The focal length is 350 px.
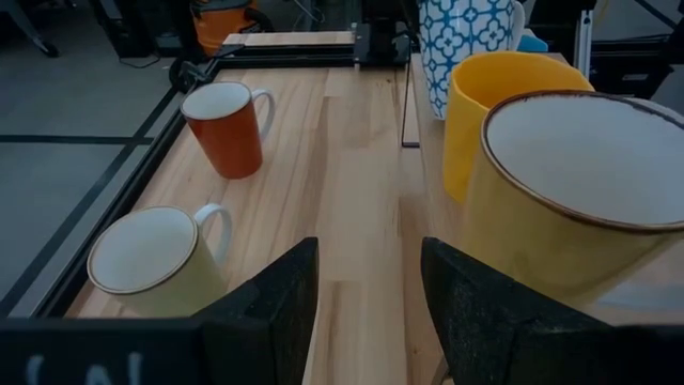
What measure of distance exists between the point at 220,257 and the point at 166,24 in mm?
3031

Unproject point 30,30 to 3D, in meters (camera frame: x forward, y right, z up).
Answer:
(2.864, -2.619, 1.380)

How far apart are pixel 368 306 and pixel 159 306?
20.8 cm

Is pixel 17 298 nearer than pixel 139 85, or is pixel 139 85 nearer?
pixel 17 298

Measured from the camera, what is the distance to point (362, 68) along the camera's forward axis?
0.737m

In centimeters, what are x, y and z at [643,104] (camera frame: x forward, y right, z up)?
(16.8, 14.7, 4.5)

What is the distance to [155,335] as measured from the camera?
3.4 centimetres

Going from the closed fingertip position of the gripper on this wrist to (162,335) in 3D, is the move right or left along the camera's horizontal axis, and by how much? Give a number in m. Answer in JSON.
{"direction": "left", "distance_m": 0.028}

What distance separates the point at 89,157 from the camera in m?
1.957

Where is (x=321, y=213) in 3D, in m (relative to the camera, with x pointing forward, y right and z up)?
(0.477, -0.032, -0.024)

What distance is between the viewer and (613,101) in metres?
0.173

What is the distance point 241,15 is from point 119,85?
41.25 inches

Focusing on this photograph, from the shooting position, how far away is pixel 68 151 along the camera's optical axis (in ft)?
6.579

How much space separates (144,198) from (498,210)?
517 mm

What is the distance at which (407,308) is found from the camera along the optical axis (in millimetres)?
381

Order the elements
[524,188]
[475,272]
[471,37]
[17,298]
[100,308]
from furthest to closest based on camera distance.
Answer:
[17,298]
[100,308]
[471,37]
[524,188]
[475,272]

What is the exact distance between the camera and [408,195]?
1.609 feet

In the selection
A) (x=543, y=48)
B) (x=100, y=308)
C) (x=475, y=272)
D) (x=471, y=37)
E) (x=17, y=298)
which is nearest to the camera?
(x=475, y=272)

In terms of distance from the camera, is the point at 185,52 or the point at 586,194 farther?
the point at 185,52

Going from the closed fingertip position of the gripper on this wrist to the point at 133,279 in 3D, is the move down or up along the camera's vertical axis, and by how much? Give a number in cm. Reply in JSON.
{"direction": "down", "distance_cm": 5.1}

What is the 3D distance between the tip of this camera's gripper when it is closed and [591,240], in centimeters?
8.5

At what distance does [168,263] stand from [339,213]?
0.232m

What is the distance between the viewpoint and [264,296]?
67 millimetres

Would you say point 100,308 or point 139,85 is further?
point 139,85

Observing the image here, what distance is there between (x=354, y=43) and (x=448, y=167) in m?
0.618

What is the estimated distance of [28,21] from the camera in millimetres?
2861

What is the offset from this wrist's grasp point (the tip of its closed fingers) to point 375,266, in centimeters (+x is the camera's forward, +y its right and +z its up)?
(30.8, 2.7, -6.6)
